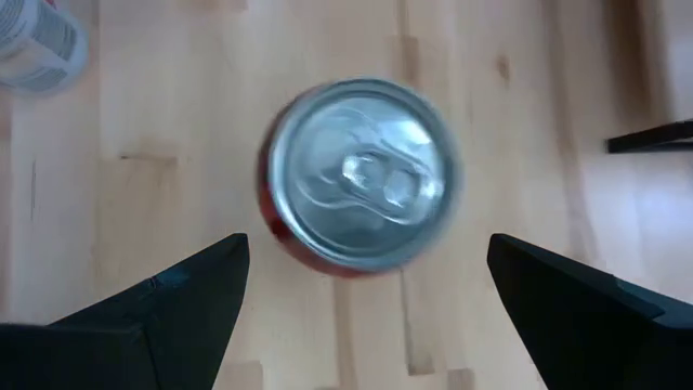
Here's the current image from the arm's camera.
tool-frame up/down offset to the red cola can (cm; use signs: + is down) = -2.7
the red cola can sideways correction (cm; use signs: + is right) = -0.6
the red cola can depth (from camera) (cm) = 9.9
